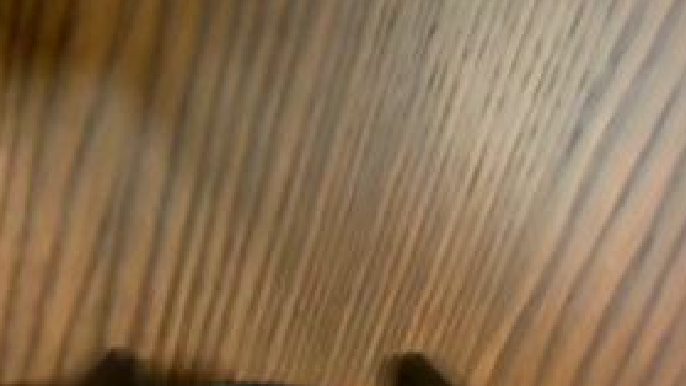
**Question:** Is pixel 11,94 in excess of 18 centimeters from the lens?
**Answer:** No

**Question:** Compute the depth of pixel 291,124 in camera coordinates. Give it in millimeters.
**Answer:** 156

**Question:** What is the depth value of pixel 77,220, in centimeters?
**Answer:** 15.4

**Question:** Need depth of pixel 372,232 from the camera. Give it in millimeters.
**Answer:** 174

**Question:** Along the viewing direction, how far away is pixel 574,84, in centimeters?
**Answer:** 16.8

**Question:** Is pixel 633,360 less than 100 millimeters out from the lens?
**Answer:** No

